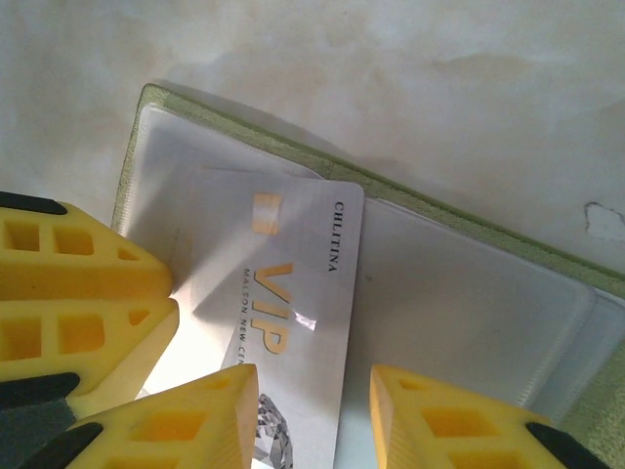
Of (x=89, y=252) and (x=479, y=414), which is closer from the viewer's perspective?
(x=479, y=414)

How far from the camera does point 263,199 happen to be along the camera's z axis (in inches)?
4.46

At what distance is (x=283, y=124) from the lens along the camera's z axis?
0.114m

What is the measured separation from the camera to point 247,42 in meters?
0.115

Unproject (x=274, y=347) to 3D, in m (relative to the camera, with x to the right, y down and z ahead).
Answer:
(-0.011, 0.033, 0.116)

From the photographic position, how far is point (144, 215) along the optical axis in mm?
141

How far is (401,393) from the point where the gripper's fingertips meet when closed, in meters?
0.026

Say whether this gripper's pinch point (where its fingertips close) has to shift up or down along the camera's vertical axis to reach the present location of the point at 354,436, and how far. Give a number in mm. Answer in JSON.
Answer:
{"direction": "down", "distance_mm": 21}

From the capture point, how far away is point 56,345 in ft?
0.283

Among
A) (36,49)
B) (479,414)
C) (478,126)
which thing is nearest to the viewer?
(479,414)

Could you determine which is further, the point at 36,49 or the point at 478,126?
the point at 36,49

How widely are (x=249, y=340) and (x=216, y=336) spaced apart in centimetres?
1.3

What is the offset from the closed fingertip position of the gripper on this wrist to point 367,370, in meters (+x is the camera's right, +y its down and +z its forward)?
(0.015, 0.002, 0.015)

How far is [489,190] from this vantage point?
9.5 cm

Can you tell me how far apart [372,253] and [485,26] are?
61 millimetres

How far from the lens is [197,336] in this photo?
0.421 ft

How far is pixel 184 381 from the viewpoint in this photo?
0.442 feet

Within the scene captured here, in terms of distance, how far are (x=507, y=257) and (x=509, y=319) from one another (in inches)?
0.60

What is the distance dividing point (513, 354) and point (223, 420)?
71 mm

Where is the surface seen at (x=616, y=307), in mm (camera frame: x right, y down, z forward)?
(70, 16, 87)

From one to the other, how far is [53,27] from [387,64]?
0.132 m

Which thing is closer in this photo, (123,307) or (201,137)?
(123,307)

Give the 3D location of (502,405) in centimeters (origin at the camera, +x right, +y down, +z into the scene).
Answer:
(3.5, 3.1, 7.0)

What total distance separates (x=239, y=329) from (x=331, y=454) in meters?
0.046

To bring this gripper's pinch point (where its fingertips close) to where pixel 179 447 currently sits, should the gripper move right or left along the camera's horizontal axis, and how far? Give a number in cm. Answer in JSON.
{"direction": "left", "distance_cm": 2.1}

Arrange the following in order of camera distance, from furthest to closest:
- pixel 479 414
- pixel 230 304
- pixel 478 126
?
pixel 230 304 > pixel 478 126 > pixel 479 414

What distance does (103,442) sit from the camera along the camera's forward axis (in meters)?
0.059
